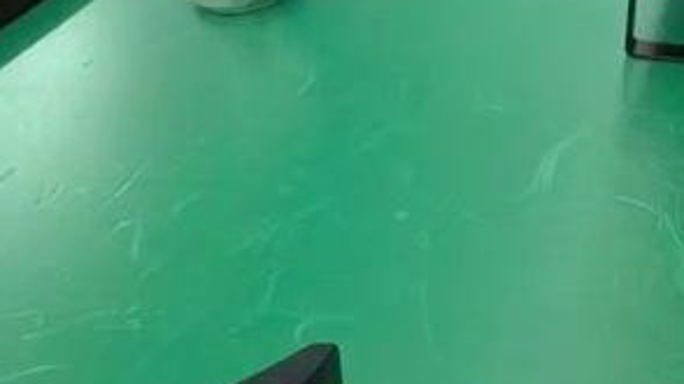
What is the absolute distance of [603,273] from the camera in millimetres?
221

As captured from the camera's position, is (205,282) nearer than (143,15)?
Yes

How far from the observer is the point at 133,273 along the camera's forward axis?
259 millimetres

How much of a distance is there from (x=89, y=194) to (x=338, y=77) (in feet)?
0.339

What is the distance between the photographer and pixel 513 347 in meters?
0.208

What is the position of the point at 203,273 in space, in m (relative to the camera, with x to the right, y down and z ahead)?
(-0.042, 0.026, 0.253)

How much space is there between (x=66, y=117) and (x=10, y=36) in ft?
0.249

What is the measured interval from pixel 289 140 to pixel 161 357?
0.323ft

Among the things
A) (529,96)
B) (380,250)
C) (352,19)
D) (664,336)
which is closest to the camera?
(664,336)

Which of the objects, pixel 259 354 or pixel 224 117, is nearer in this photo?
pixel 259 354

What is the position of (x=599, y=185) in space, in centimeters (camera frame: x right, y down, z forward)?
(8.8, -0.3, 25.0)

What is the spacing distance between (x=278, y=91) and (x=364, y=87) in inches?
1.36

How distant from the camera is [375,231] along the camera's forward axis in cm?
25.3

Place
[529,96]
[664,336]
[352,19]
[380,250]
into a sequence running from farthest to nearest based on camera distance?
[352,19], [529,96], [380,250], [664,336]

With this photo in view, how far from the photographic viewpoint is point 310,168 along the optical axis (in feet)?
0.926

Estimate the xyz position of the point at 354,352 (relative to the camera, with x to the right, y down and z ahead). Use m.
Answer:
(0.004, 0.046, 0.219)

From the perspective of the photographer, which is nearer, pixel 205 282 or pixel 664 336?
pixel 664 336

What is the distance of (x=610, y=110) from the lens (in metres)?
0.277

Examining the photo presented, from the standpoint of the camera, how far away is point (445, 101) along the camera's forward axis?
299 millimetres

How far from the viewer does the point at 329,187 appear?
0.273 m

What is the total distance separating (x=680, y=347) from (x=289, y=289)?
0.120 meters

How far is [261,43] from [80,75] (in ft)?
0.248

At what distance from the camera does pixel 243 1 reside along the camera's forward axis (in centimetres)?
35.9
